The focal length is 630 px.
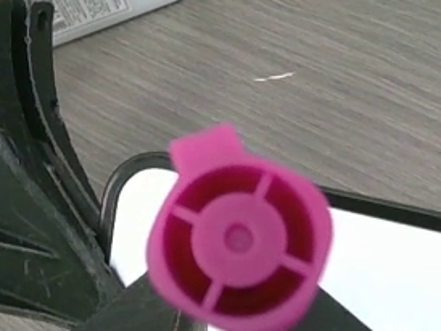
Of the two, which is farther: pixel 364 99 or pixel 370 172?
pixel 364 99

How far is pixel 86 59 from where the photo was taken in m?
0.423

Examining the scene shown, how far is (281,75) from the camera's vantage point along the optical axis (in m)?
0.389

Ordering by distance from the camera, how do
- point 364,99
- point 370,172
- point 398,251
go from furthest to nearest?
point 364,99 → point 370,172 → point 398,251

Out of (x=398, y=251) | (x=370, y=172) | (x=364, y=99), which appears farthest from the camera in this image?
(x=364, y=99)

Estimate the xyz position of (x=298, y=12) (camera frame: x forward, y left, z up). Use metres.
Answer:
(0.410, -0.051, 0.100)

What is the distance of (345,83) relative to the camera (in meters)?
0.378

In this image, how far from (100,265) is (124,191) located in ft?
0.086

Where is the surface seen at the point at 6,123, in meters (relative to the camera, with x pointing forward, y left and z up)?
(0.202, 0.068, 0.013)

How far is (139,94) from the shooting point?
1.318 ft

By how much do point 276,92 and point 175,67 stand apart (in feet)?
0.226

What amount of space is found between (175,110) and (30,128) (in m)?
0.172

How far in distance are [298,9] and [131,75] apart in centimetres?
11.7

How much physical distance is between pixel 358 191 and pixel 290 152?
0.149 ft

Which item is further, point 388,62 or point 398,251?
point 388,62

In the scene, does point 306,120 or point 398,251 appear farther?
point 306,120

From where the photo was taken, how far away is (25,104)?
22.2 centimetres

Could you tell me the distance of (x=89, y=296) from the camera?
0.217 m

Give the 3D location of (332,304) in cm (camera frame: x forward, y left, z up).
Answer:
(9.6, -1.7, -2.1)

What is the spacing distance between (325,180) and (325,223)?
28.7cm

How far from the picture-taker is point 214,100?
0.389 meters

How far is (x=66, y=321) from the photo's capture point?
0.718ft

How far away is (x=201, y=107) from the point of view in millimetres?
388
